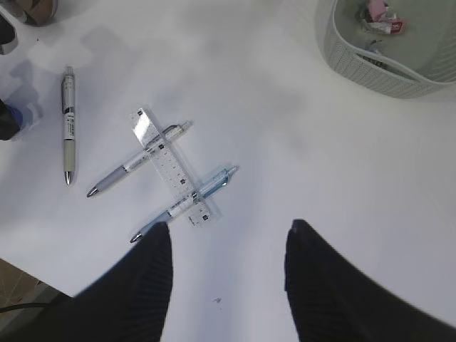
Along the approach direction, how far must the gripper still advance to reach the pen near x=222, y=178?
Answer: 26.7 cm from the fingertips.
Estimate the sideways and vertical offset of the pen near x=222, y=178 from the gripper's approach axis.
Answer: Shift 0.1 cm to the right and 12.1 cm down.
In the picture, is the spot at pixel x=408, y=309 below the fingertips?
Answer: Yes.
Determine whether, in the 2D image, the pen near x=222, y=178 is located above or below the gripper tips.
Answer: The pen near x=222, y=178 appears above the gripper tips in the 2D image.
